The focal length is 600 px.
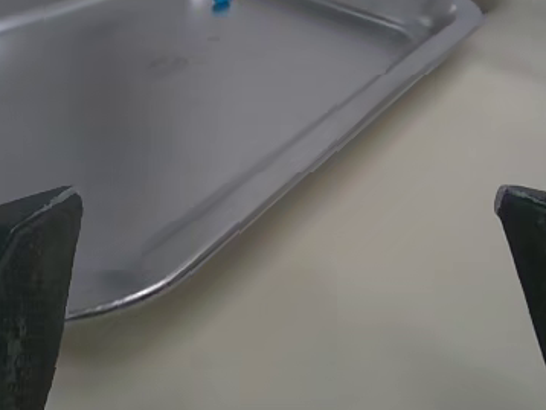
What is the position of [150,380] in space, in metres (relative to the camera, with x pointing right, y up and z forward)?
(-0.030, -0.043, 0.151)

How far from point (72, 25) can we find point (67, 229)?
0.233 meters

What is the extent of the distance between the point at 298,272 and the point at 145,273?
2.27 inches

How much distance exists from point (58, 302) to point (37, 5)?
0.252 m

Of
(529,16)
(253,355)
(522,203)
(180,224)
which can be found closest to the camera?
(522,203)

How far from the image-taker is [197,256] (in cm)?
14.8

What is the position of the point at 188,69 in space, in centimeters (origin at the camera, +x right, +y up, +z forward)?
(-3.9, 6.3, 27.3)

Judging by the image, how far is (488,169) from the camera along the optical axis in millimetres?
239

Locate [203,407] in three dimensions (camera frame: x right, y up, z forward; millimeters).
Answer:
(-17, -48, 148)

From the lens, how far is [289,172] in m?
0.178

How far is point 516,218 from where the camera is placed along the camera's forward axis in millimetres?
99

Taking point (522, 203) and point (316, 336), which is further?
point (316, 336)

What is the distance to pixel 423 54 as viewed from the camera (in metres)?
0.257

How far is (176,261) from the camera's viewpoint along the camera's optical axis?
0.480 ft

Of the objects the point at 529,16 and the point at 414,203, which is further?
the point at 529,16

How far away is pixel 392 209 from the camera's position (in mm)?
214

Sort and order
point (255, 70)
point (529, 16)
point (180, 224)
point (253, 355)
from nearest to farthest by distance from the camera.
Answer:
point (253, 355), point (180, 224), point (255, 70), point (529, 16)

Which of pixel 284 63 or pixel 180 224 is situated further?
pixel 284 63

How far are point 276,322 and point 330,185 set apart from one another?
66mm

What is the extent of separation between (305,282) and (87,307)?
0.236 ft

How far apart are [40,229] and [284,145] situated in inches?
6.26

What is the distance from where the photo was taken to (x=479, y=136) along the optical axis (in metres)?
0.258

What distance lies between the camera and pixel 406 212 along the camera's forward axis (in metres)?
0.213
